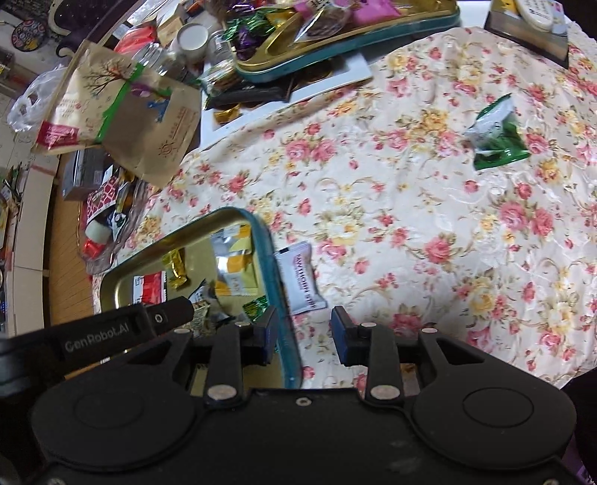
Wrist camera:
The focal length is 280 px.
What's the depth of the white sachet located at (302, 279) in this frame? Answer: 25.1 cm
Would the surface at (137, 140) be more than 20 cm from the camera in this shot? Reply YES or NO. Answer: YES
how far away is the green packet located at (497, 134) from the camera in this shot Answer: 18.3 cm
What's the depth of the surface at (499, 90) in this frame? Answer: 21.0 cm
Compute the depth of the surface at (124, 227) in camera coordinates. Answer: 34.6 cm
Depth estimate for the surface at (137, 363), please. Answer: 6.5 cm
